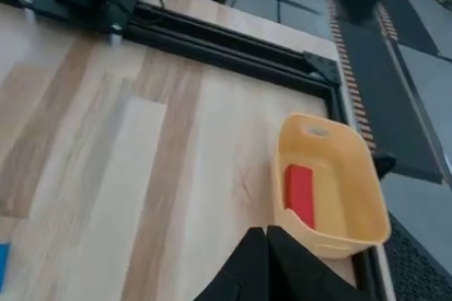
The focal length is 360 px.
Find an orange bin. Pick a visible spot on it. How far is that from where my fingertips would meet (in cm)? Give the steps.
Where the fingertips would meet: pixel (261, 244), depth: about 10.9 cm
Orange bin: pixel (322, 146), depth: about 43.7 cm
Forward = object depth - fingertip depth = 43.7 - 10.9 = 32.8 cm
Right of the fingertips: about 10.7 cm
Down from the fingertips: about -6.4 cm
Total distance = sqrt(forward^2 + right^2 + down^2) = sqrt(32.8^2 + 10.7^2 + (-6.4)^2) = 35.1 cm
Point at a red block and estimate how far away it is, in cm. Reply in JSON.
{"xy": [298, 174], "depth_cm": 41.0}
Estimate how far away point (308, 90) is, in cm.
54.0
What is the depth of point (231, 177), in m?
0.400
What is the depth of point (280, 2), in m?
2.722
